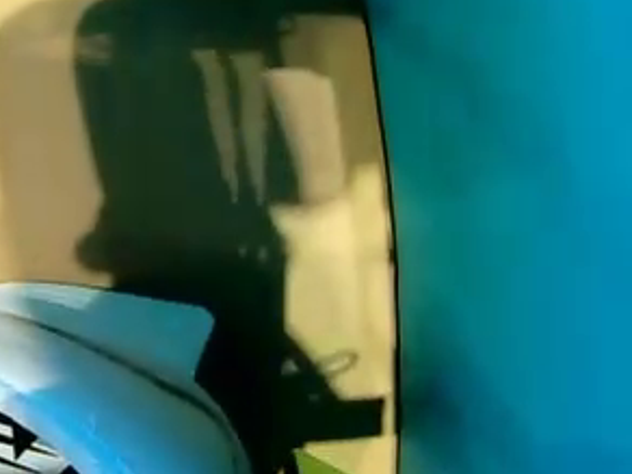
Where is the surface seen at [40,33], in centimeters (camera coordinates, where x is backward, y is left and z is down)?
(-14.1, 10.2, -8.2)

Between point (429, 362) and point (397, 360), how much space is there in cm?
2.3

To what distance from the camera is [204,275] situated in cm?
14.9

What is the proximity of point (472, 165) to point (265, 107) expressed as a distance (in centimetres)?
7.8

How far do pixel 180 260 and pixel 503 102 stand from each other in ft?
0.36

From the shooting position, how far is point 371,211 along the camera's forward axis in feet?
0.54

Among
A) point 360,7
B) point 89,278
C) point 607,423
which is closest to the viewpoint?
point 607,423

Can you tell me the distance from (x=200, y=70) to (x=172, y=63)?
0.01 metres

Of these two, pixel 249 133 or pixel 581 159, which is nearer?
pixel 581 159

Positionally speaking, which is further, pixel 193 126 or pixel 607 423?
pixel 193 126

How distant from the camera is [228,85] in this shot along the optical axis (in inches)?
6.13

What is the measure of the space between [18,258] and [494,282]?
0.490 ft

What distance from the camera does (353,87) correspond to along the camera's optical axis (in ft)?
0.55

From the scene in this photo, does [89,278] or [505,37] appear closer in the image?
[505,37]

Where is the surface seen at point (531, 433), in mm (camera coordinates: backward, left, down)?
(-89, -51, 43)

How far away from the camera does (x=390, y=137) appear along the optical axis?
0.16m

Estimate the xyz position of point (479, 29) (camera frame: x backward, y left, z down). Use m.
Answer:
(-0.102, -0.042, -0.052)

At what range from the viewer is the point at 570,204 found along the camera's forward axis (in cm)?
8.0

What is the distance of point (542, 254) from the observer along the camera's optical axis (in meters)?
0.09

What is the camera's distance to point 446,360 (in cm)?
13.0

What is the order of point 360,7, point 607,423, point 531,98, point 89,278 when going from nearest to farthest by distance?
1. point 607,423
2. point 531,98
3. point 89,278
4. point 360,7

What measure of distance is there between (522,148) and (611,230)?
0.03 meters

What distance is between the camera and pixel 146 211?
14.6 centimetres
